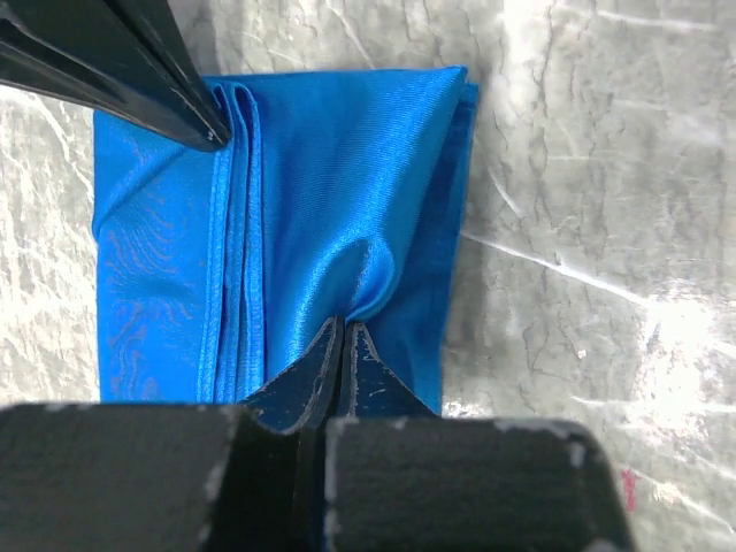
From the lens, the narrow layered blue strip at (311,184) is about 17 cm away.
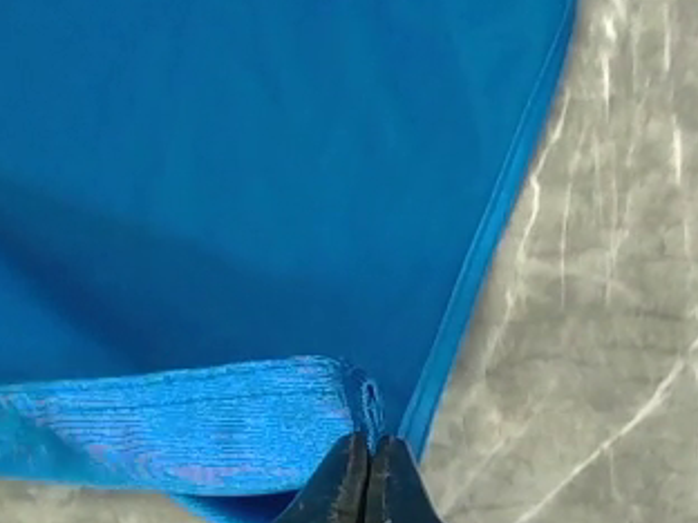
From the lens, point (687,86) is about 34 cm away.
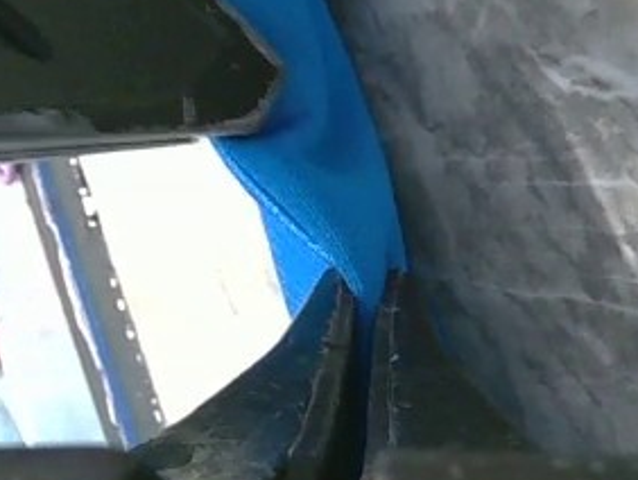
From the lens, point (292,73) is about 15 cm away.
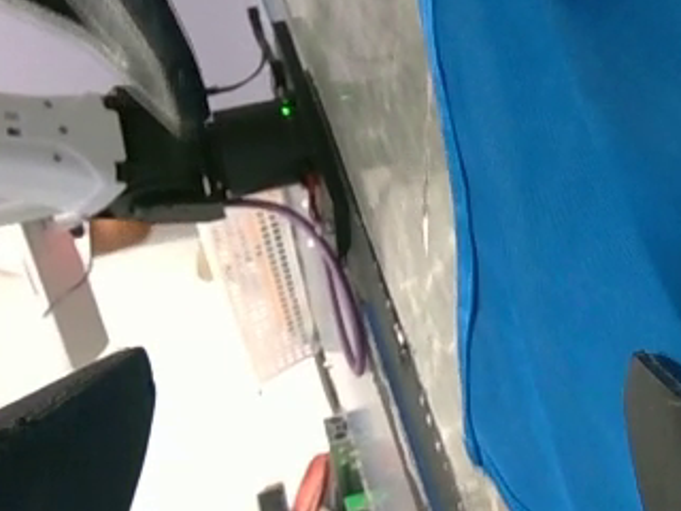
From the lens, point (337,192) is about 52 cm away.
